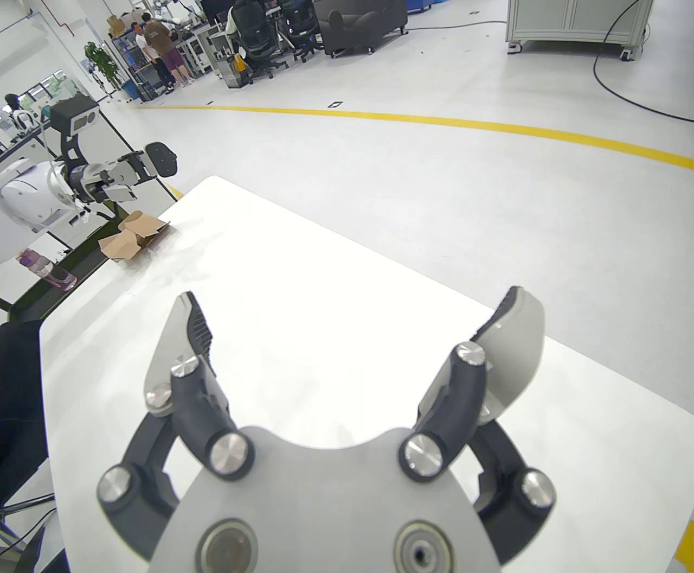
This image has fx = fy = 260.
Next, the distance between the spot at pixel 303,138 and the spot at pixel 119,349.
A. 98 cm
B. 178 cm
B

Next, the distance between the spot at pixel 254,27 and the spot at pixel 310,97.
A. 356 cm
B. 79 cm
C. 168 cm
B

Next, the distance between the spot at pixel 532,218 and the spot at pixel 368,186.
A. 176 cm
B. 38 cm
C. 18 cm
D. 82 cm
D

What's the range from the camera to the spot at pixel 254,27?
A. 201 cm
B. 426 cm
A

hey which is further back, the spot at pixel 303,138 or the spot at pixel 543,230
A. the spot at pixel 543,230
B. the spot at pixel 303,138
B

Give the depth of the spot at pixel 310,97 relative to the camera.
A. 103 cm
B. 200 cm
B

From the camera's point of view, which is nearer: the spot at pixel 532,218 or the spot at pixel 368,186?
A. the spot at pixel 532,218
B. the spot at pixel 368,186
A

